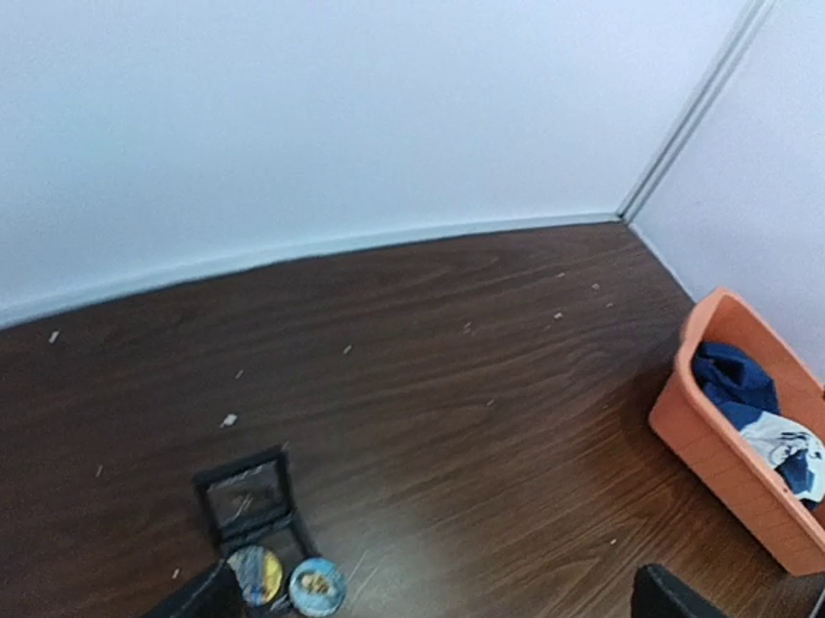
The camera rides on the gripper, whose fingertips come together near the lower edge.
Measured sideways from the fingers, the position of the black hinged box located at [245, 493] is 13.7 cm to the left.
To grasp the bluish brooch located at [316, 586], the jaws have to slide left.
Ignoring sideways offset, the bluish brooch located at [316, 586] is ahead of the fingertips along the gripper's pointing direction by 15.1 cm.
